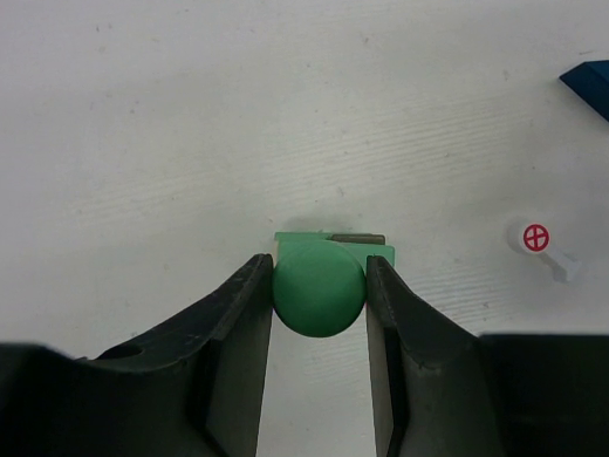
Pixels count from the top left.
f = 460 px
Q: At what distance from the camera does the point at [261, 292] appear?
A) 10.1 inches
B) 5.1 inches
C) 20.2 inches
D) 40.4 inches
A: B)
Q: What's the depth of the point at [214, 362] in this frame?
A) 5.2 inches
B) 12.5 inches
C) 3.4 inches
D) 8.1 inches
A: C)
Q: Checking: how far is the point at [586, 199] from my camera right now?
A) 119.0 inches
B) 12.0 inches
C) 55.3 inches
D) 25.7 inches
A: B)
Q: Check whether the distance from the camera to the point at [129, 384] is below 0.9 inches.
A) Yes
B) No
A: B)
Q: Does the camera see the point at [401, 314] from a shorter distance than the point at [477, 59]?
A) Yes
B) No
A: A)
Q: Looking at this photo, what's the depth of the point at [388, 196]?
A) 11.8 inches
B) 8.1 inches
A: A)
